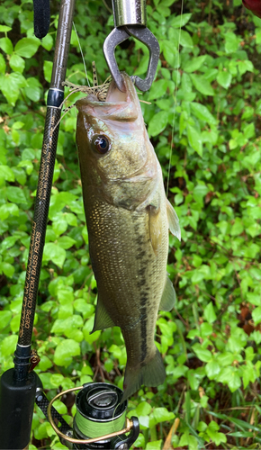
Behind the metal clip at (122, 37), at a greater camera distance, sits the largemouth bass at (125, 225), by 3.2 inches.
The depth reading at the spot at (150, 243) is 21.0 inches.
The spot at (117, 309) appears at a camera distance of 21.3 inches.
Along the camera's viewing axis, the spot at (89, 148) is 20.2 inches out.
